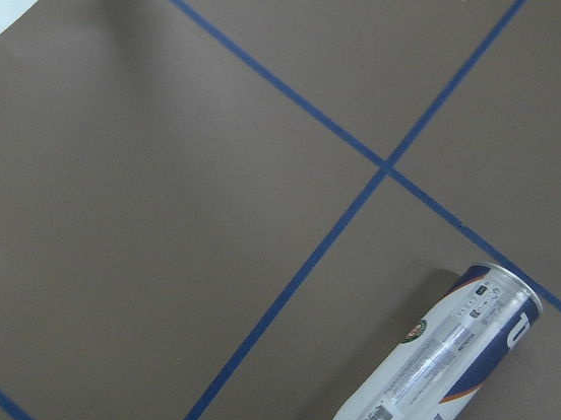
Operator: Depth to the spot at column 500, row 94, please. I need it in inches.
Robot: approx. 21.6 inches
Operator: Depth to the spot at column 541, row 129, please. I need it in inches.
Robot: approx. 21.5 inches
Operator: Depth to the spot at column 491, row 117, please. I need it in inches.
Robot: approx. 21.3 inches
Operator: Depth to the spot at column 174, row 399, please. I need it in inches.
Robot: approx. 16.8 inches
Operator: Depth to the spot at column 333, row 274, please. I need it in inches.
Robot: approx. 18.7 inches
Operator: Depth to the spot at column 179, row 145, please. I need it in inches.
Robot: approx. 19.2 inches
